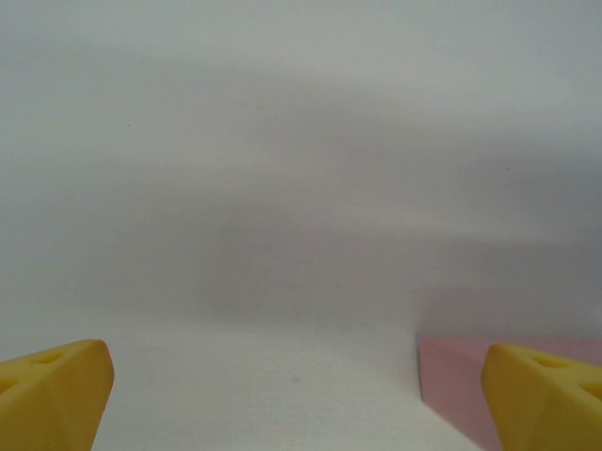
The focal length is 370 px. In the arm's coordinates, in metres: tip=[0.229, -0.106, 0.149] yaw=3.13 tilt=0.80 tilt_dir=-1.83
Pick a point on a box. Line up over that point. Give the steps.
Box: pixel (451, 375)
Spot straight below the gripper: (251, 352)
Offset right in the picture ≈ 0.126 m
Offset up in the picture ≈ -0.015 m
Picture right, in the arm's axes = (cos(yaw), sin(yaw)) = (cos(3.13), sin(3.13)) = (-1.000, 0.012)
Picture up, in the arm's axes = (-sin(yaw), cos(yaw)) = (-0.012, -1.000)
Move = offset right × picture right + offset up × picture up = 0.126 × (-1.000, 0.012) + (-0.015) × (-0.012, -1.000) = (-0.126, 0.017) m
Target = tip + move = (0.229, -0.106) + (-0.126, 0.017) = (0.103, -0.089) m
Length of the move = √((-0.126)² + 0.017²) = 0.127 m
Already lined up (within 0.02 m)? 0.127 ≥ 0.02, so no
